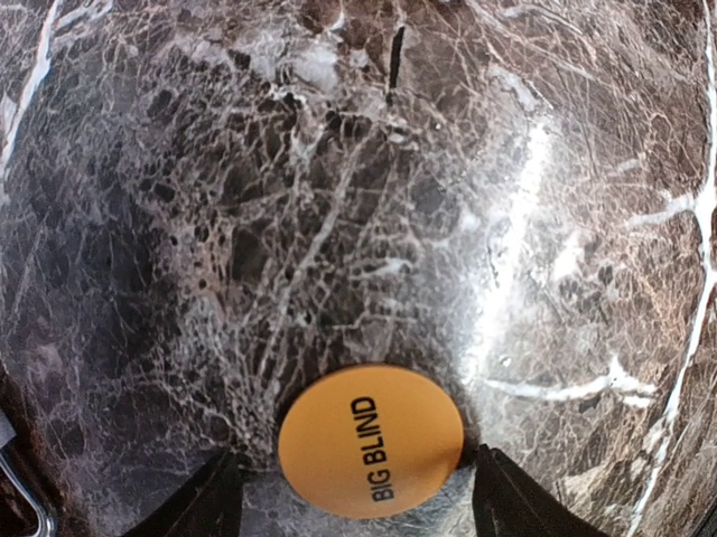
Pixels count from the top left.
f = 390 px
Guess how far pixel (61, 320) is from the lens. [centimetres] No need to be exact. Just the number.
9

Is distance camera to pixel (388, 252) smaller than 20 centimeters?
yes

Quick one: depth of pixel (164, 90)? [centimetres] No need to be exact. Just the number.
8

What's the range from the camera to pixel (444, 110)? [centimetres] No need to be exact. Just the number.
8

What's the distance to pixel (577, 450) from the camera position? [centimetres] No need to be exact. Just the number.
10

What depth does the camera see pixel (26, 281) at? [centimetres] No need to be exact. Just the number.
9

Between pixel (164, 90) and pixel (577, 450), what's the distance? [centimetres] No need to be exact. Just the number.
16

